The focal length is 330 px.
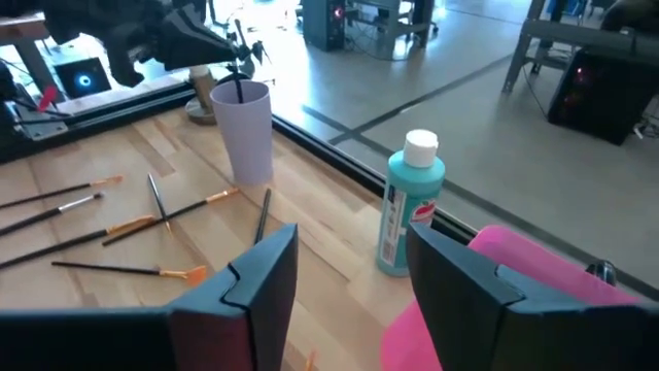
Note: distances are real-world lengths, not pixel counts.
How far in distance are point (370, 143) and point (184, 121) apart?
5.252ft

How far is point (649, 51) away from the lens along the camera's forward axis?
6.086ft

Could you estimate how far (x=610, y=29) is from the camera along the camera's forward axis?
7.261 ft

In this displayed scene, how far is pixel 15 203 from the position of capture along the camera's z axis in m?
0.451

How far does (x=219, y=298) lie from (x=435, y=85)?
10.060 feet

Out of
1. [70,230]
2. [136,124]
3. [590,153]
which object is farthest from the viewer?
[590,153]

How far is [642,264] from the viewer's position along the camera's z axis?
4.588 feet

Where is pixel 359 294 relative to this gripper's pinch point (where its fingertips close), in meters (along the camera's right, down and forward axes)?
(0.023, 0.099, 0.239)

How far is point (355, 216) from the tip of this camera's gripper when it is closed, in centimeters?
32.9

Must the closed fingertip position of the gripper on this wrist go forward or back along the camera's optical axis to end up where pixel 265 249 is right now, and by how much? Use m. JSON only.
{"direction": "back", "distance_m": 0.026}

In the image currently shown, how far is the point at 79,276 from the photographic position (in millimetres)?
363

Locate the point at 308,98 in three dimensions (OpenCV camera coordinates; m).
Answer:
(-0.152, -0.662, 2.662)

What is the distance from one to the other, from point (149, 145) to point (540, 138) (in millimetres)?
2357

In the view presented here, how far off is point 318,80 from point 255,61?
1.852 feet

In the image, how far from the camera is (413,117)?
2407 millimetres

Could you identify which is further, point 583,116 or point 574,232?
point 583,116

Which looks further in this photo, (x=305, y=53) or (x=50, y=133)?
(x=305, y=53)

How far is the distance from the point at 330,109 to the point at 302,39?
1.754m

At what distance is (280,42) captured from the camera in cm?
372.9

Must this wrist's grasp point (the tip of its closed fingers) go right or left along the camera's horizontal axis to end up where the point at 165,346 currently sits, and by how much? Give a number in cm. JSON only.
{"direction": "left", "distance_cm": 2.8}

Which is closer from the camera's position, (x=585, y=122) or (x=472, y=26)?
(x=585, y=122)

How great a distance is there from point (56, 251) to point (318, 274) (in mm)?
312

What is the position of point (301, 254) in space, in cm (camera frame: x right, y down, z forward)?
(-3.1, 8.4, 39.0)

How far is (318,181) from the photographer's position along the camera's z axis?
1.613 feet

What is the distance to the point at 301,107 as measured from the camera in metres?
2.551

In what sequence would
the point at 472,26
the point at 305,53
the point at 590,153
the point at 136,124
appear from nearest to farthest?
the point at 136,124, the point at 590,153, the point at 305,53, the point at 472,26

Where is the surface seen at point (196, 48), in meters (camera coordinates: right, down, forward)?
(-0.147, -0.149, 0.373)
